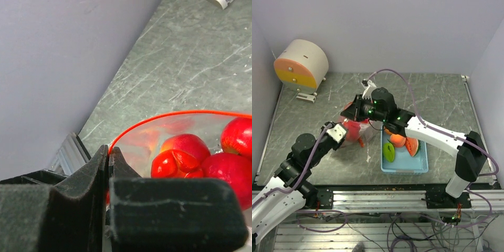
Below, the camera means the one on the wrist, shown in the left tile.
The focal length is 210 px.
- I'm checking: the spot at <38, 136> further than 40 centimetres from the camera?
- Yes
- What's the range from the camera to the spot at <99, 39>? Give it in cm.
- The spot at <99, 39> sits about 55.0 centimetres away.
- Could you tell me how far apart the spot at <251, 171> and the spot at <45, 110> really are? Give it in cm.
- About 52.2 centimetres, straight-line.
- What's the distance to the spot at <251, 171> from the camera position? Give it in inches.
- The camera is 8.9 inches from the spot at <251, 171>.
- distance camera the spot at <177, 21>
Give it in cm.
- Looks like 49.0 centimetres.
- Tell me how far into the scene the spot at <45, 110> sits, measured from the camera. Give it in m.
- Looks like 0.586 metres.
